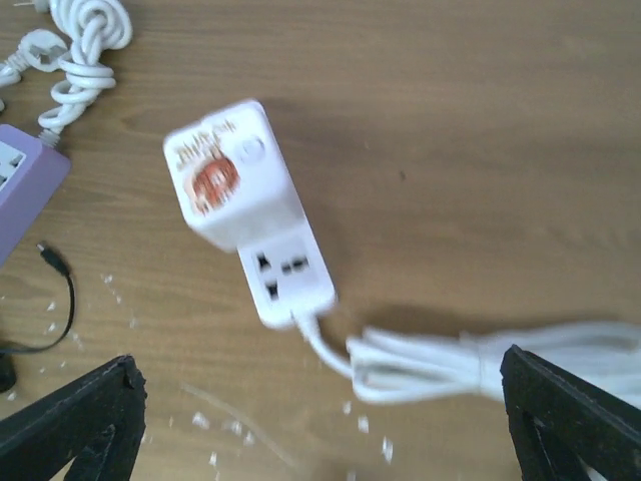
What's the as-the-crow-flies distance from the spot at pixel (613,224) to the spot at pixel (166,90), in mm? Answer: Approx. 352 millimeters
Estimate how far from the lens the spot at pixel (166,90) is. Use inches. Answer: Approx. 12.9 inches
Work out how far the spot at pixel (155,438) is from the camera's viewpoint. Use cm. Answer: Approx. 24.9 centimeters
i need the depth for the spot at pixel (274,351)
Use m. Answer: Approx. 0.258 meters
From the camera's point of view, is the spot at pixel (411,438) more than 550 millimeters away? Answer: No
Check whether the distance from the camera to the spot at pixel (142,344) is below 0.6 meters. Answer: Yes
